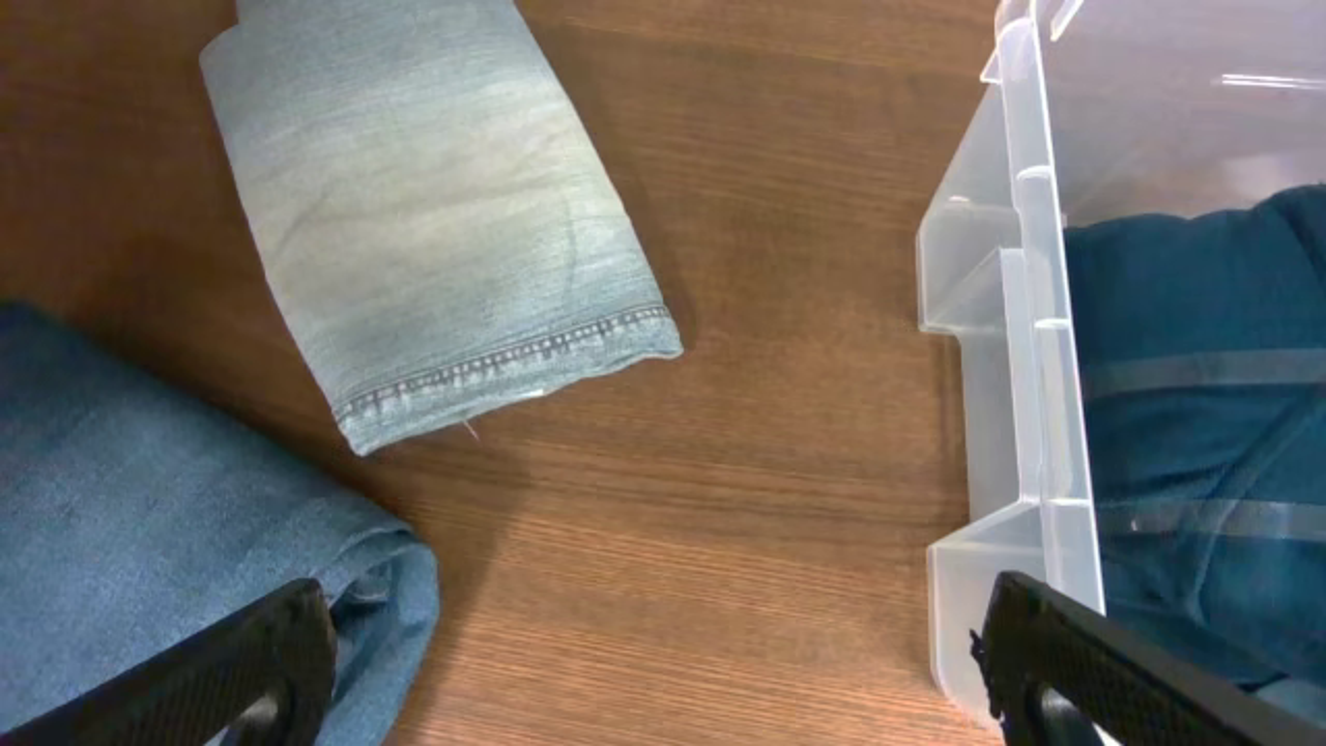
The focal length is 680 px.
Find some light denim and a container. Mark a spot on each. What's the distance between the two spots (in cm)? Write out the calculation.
Light denim: pixel (463, 282), depth ≈ 29.4 cm
Container: pixel (1152, 106), depth ≈ 27.8 cm
Offset across the image ≈ 30.1 cm
Depth offset = 29.4 - 27.8 = 1.6 cm
Distance = √(offset across the image² + depth offset²) = √(30.1² + 1.6²) = 30.1 cm
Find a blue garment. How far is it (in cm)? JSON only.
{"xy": [168, 517], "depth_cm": 24.7}
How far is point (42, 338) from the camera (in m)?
0.28
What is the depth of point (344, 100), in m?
0.31
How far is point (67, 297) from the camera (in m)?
0.34
